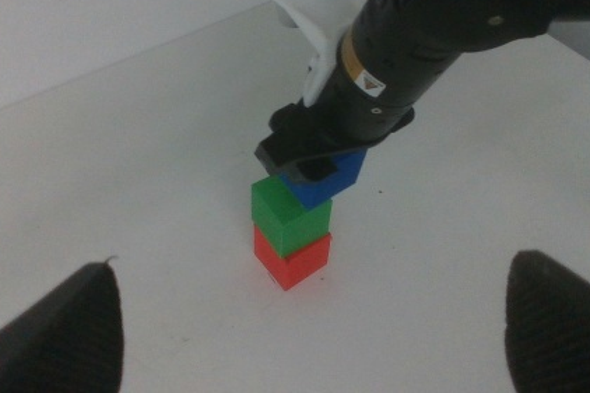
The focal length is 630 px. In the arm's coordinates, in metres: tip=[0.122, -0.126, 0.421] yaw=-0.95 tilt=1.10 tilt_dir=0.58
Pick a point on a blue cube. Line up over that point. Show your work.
Blue cube: pixel (327, 175)
Spot straight below the gripper: below the image
Offset right in the image: about 0.040 m
Offset up in the image: about 0.227 m
Image right, in the arm's axes = (cos(yaw), sin(yaw)) = (cos(-0.95), sin(-0.95)) = (0.582, -0.813)
Image up, in the arm's axes = (-sin(yaw), cos(yaw)) = (0.813, 0.582)
Move = offset right * image right + offset up * image up = 0.040 * (0.582, -0.813) + 0.227 * (0.813, 0.582) = (0.208, 0.100) m
Goal = tip + move = (0.122, -0.126) + (0.208, 0.100) = (0.330, -0.026) m
Length of the move = sqrt(0.208^2 + 0.100^2) = 0.231 m
Lined up before the move (within 0.02 m)? 0.231 >= 0.02, so no
